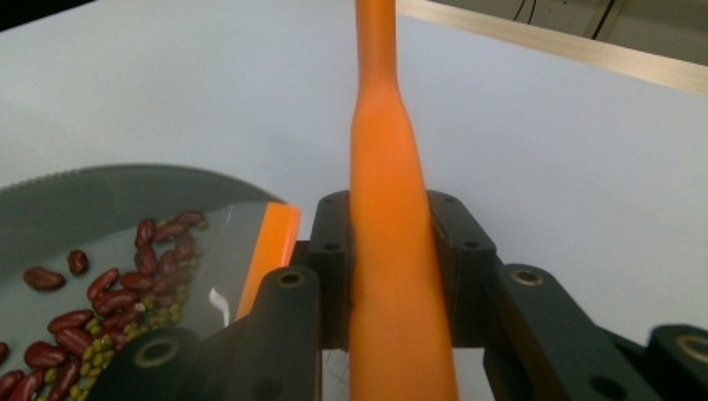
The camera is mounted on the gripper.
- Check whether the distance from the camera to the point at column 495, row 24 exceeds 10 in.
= yes
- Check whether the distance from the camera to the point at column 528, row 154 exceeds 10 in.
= no
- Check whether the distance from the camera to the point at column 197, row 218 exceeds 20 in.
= no
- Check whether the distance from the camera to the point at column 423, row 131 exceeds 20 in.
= no
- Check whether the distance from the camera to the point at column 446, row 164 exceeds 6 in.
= yes
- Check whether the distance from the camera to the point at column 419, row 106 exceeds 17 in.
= no
